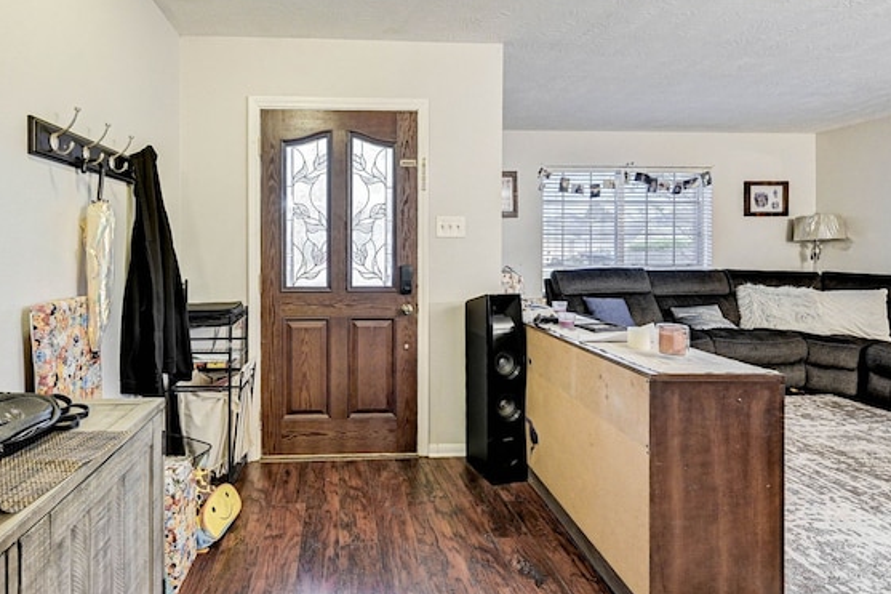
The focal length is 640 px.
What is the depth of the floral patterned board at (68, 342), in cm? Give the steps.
Opposite edges: (76, 296), (75, 400)
Actual span ≈ 32.5 cm
Span in the image = √((76 − 75)² + (400 − 296)²) = 104 px
Distance from the camera = focal length × actual span ÷ span in the image = 640 × 32.5 ÷ 104 = 200.0 cm
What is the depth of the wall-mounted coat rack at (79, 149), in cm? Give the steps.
Opposite edges: (27, 129), (131, 165)
Actual span ≈ 36.9 cm
Span in the image = √((131 − 27)² + (165 − 129)²) = 110 px
Distance from the camera = focal length × actual span ÷ span in the image = 640 × 36.9 ÷ 110 = 214.7 cm
